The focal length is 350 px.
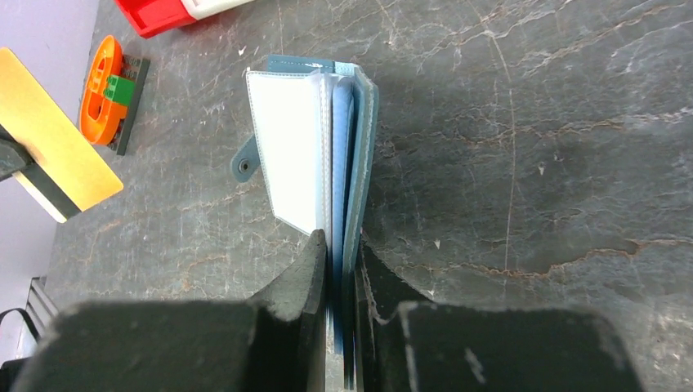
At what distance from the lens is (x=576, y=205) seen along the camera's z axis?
14.0cm

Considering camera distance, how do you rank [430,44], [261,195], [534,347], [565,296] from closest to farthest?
[534,347], [565,296], [430,44], [261,195]

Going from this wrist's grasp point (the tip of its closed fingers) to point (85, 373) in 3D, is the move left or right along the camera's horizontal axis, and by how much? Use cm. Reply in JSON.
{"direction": "left", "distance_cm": 2.1}

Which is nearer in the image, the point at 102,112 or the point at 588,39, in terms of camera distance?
the point at 588,39

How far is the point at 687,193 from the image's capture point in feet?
0.396

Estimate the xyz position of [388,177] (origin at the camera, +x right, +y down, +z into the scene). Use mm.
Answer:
(25, -11, 197)

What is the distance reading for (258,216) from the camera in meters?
0.264

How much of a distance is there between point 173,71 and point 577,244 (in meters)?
0.414

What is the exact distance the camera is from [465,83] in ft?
0.580

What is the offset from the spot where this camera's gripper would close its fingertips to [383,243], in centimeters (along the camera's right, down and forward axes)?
(2.3, 0.9, 4.4)

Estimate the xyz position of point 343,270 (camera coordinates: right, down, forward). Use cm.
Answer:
(0.0, 2.2, 10.6)

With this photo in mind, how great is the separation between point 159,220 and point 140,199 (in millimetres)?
58

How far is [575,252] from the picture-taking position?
13.8 centimetres

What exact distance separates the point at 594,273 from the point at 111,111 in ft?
1.650

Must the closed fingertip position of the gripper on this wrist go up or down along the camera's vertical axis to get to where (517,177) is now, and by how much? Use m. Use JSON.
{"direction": "up", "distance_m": 0.025}

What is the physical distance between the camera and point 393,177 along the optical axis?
196 mm

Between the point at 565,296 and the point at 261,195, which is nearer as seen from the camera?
the point at 565,296

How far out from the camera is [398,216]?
0.191m

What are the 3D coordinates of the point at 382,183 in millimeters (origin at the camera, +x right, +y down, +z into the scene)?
(21, -8, 200)

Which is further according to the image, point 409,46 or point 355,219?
point 409,46

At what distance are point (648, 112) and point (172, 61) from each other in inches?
16.85

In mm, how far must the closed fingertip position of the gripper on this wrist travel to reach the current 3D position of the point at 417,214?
53

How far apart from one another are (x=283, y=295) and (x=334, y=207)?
0.032 m

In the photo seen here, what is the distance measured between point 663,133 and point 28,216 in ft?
2.895

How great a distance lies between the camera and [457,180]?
0.173m

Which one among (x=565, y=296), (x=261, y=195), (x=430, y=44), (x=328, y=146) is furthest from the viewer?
(x=261, y=195)

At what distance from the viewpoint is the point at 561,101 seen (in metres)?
0.149
